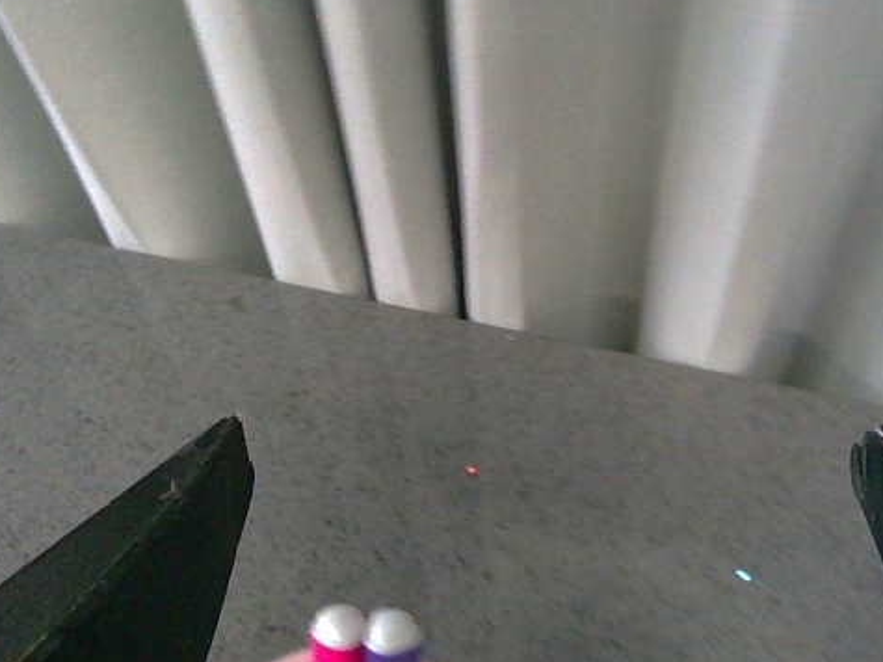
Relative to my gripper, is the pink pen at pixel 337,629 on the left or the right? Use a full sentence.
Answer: Compared with the jaws, the pink pen at pixel 337,629 is off to the left.
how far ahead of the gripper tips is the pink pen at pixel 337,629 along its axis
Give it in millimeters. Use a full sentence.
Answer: Ignoring sideways offset, the pink pen at pixel 337,629 is ahead of the fingertips along the approach axis by 48 mm.
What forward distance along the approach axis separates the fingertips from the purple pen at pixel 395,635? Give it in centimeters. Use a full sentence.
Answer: Along where the gripper points, the separation between its tips and the purple pen at pixel 395,635 is 4.6 cm.
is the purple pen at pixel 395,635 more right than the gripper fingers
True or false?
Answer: false
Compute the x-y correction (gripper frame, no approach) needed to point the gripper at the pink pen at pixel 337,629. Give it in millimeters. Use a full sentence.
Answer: The in-plane displacement from the gripper axis to the pink pen at pixel 337,629 amounts to 47 mm left and 111 mm down.
